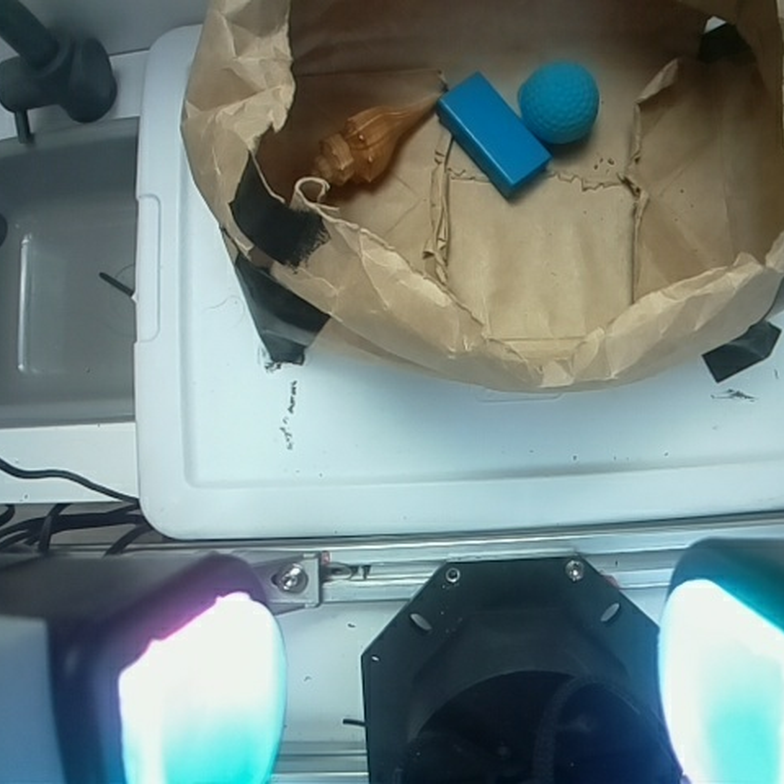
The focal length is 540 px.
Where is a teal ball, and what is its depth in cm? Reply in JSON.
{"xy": [557, 102], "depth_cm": 25.7}
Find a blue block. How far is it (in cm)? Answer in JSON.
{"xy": [492, 133], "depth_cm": 27.4}
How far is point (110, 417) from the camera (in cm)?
29.5
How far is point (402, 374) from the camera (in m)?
0.28
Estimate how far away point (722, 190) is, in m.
0.28
